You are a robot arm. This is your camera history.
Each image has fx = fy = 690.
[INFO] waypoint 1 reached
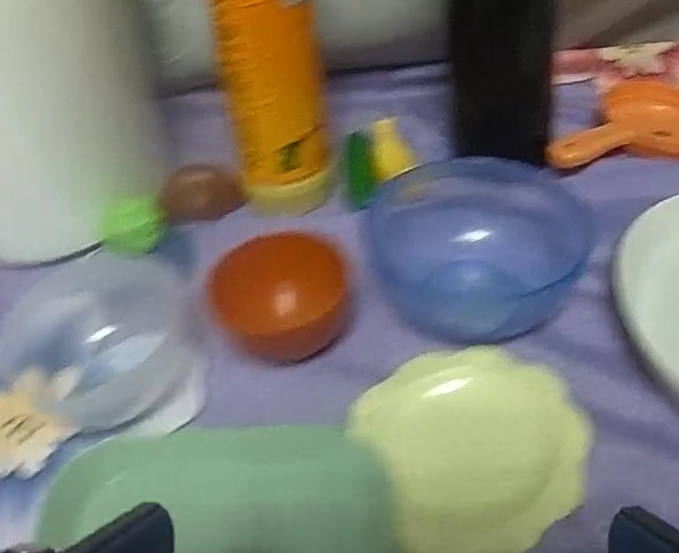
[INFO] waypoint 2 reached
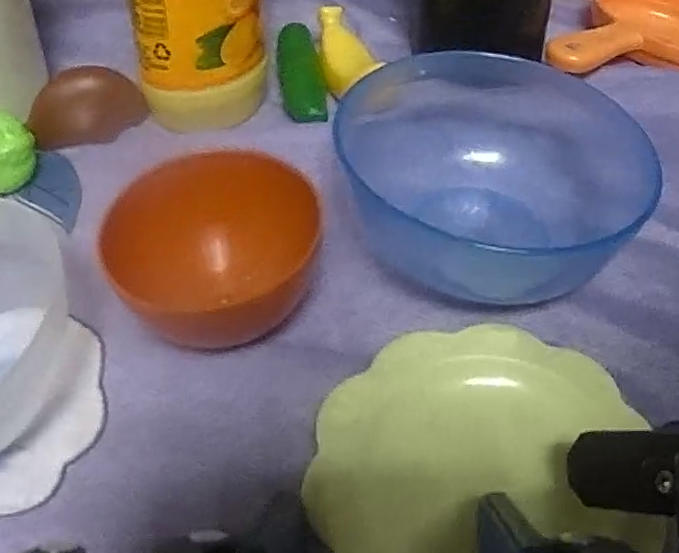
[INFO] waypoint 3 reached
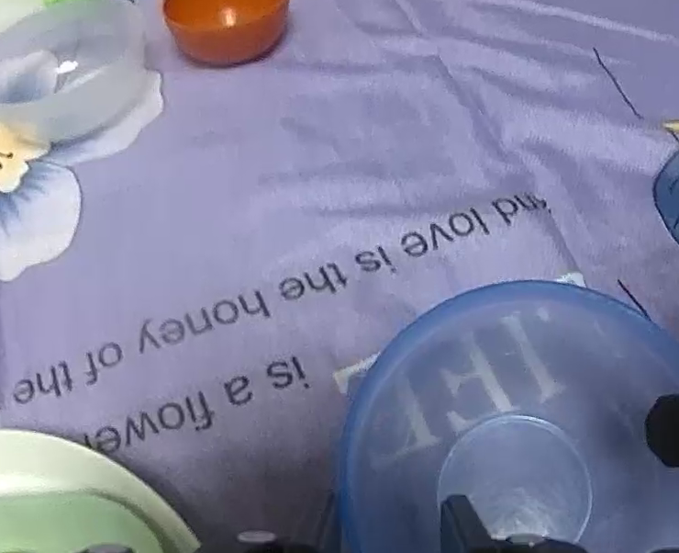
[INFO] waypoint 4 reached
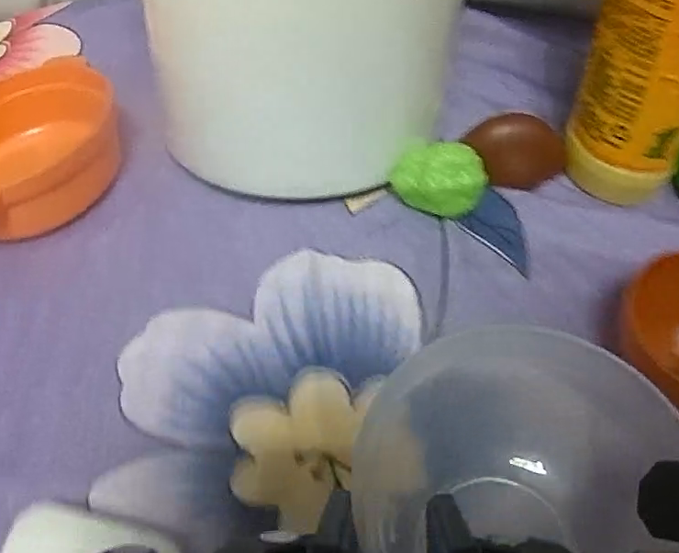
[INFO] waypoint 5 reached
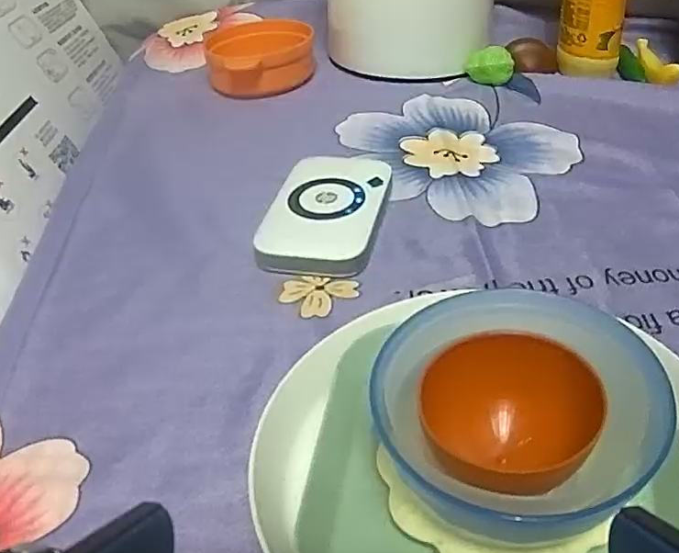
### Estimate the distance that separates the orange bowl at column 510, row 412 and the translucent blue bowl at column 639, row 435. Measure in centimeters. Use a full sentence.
In the real scene, the orange bowl at column 510, row 412 and the translucent blue bowl at column 639, row 435 are separated by 5.0 centimetres, point to point.

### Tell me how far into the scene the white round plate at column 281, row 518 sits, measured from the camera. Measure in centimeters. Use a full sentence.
The range from the camera to the white round plate at column 281, row 518 is 22.7 centimetres.

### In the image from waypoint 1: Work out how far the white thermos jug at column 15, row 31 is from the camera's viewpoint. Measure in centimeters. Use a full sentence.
The distance between the lens and the white thermos jug at column 15, row 31 is 31.1 centimetres.

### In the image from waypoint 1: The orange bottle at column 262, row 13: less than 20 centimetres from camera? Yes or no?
No.

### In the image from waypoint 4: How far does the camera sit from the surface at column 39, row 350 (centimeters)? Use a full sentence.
From where the picture was taken, the surface at column 39, row 350 is about 24.7 centimetres away.

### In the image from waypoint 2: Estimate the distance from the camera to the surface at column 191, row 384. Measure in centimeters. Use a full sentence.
The distance between the lens and the surface at column 191, row 384 is 19.6 centimetres.

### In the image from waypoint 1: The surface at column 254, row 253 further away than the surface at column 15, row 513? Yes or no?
Yes.

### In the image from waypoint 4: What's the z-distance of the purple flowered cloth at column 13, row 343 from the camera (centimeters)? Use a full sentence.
Along the camera's viewing axis, the purple flowered cloth at column 13, row 343 is 24.9 centimetres out.

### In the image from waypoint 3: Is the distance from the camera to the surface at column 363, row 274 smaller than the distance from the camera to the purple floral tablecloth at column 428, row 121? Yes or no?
Yes.

